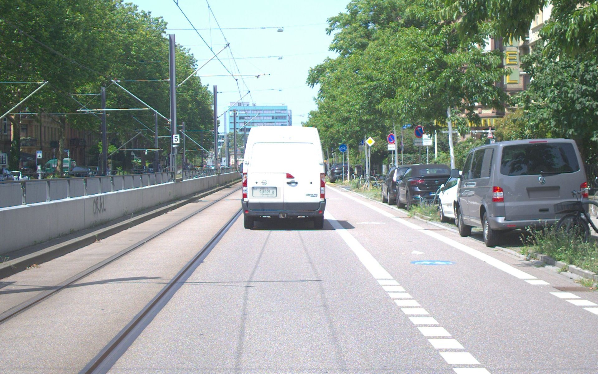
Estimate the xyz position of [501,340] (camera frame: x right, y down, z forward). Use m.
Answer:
(1.88, 1.44, 9.84)

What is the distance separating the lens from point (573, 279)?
597 inches

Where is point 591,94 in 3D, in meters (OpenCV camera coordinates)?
(7.62, -2.28, 27.64)

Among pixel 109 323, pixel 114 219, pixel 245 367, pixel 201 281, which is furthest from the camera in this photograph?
pixel 114 219

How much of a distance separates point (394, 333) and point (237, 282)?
4769mm

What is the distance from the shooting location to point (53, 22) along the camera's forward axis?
219 ft

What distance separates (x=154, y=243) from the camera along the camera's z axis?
22250mm

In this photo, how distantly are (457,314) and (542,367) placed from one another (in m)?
3.10

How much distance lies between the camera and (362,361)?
868cm

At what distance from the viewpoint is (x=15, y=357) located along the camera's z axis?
28.9 ft

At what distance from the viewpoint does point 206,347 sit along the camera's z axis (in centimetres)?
934

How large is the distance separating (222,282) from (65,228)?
7.38 meters

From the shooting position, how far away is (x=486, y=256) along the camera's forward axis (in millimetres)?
18578

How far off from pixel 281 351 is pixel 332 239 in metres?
14.0

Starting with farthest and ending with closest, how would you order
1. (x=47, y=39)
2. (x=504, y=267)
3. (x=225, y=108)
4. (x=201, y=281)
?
(x=225, y=108), (x=47, y=39), (x=504, y=267), (x=201, y=281)

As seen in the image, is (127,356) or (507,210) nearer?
(127,356)

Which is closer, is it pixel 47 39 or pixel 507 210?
pixel 507 210

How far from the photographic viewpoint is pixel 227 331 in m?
10.3

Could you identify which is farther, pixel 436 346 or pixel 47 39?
pixel 47 39

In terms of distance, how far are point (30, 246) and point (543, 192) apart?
9155mm

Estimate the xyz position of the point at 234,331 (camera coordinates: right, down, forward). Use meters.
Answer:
(-0.60, 1.41, 10.22)

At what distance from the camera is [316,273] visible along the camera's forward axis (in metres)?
15.8

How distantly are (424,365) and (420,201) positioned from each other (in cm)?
2650
